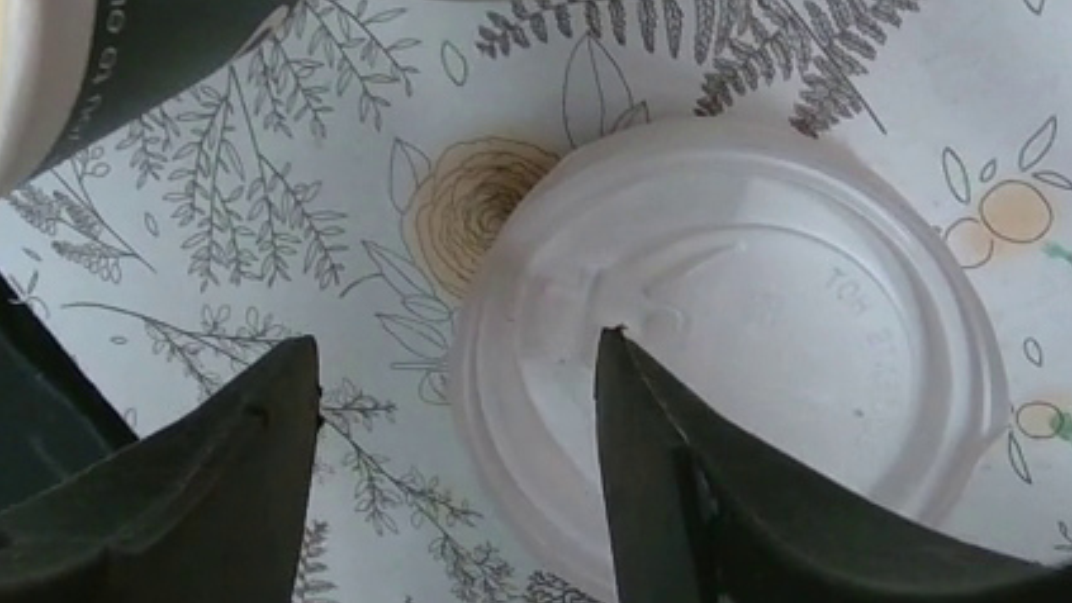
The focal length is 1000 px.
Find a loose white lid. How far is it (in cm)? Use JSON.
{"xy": [731, 335], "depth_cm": 18.2}
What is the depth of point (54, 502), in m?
0.086
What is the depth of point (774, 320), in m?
0.180
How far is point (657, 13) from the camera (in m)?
0.189
